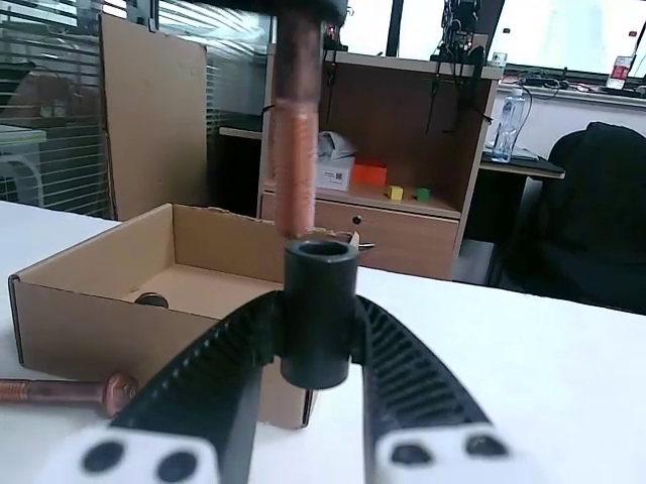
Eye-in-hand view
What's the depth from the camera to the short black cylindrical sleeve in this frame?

about 11.6 cm

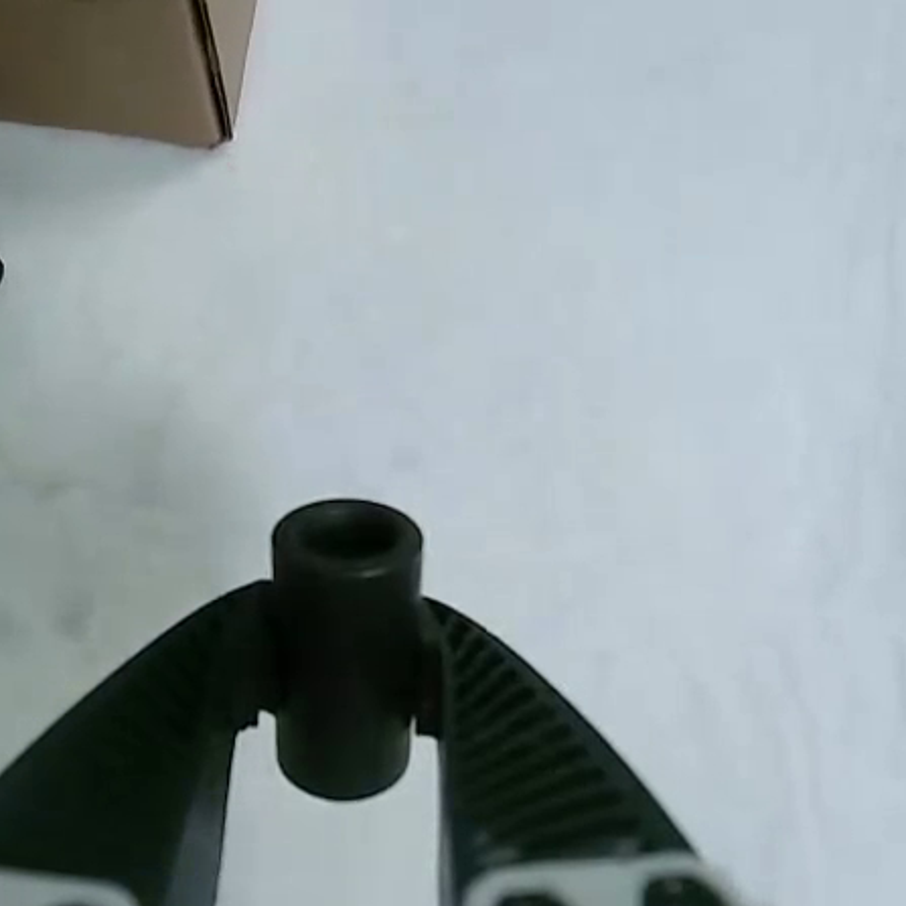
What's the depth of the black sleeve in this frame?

about 12.3 cm

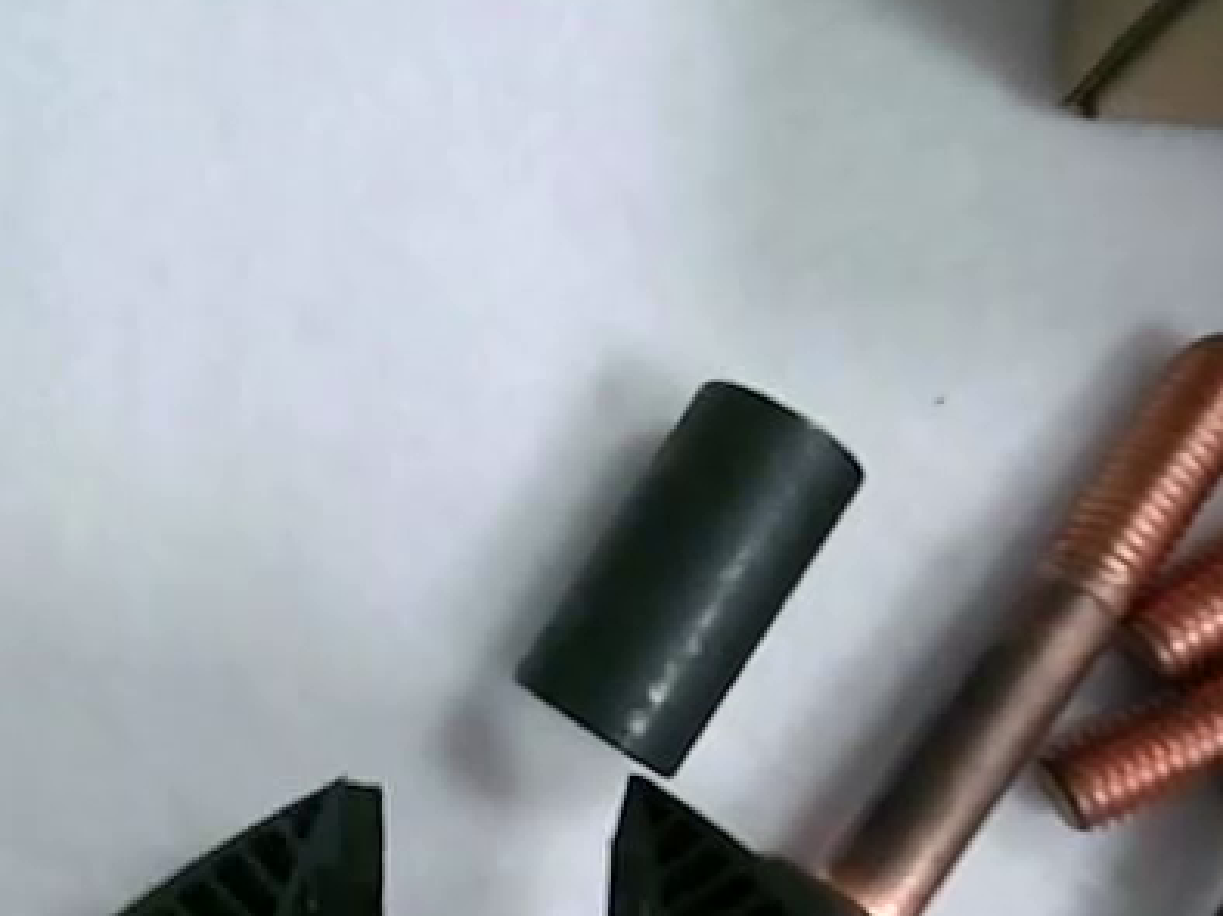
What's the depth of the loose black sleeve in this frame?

about 13.0 cm

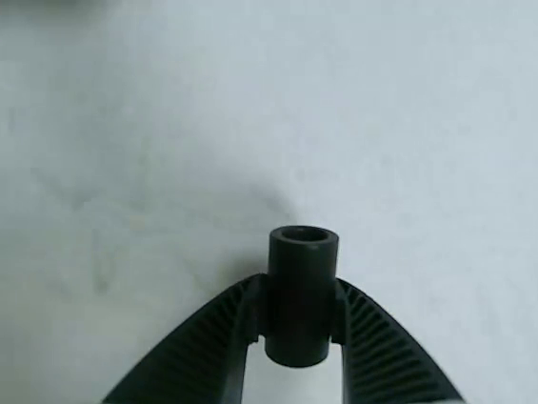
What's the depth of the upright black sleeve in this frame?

about 11.9 cm

